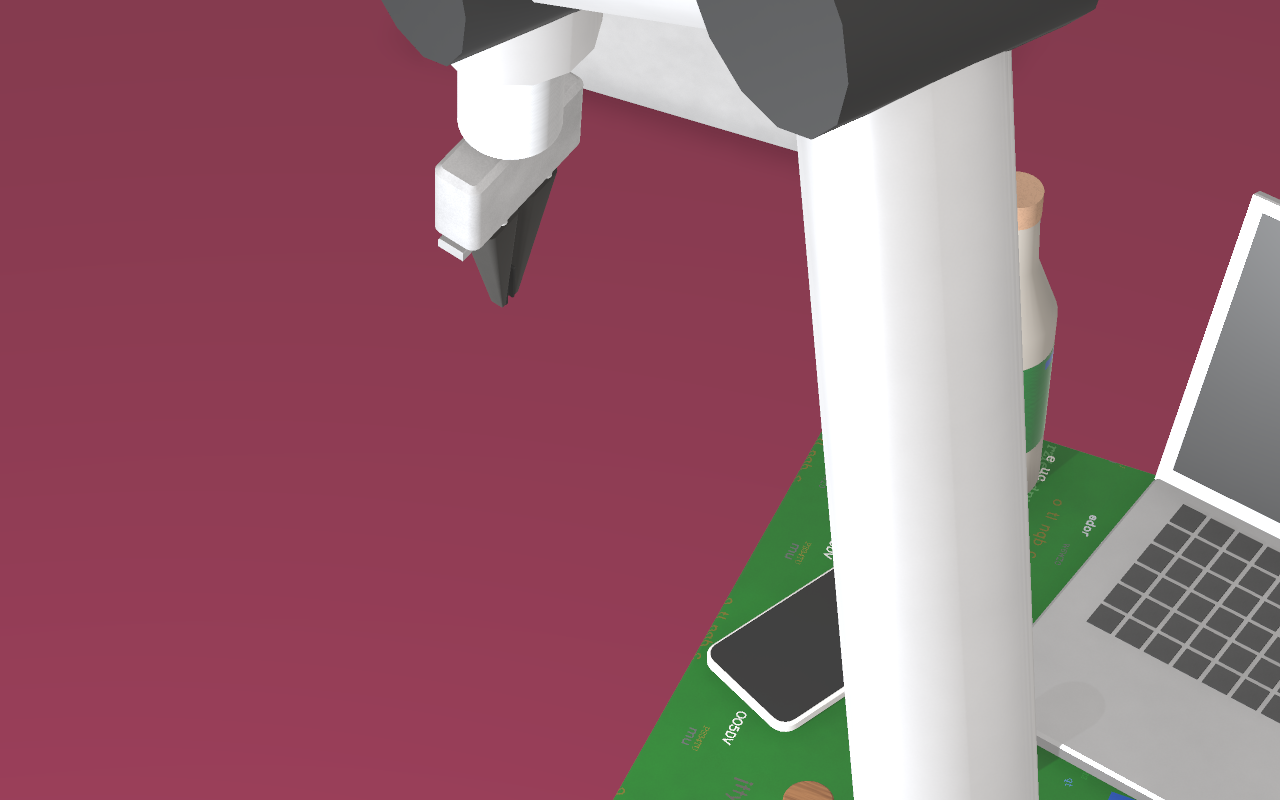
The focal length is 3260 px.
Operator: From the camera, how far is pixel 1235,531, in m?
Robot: Approx. 1.93 m.
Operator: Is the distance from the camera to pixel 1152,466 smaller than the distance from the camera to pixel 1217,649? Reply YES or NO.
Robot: NO.
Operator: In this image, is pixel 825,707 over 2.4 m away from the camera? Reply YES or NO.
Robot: NO.
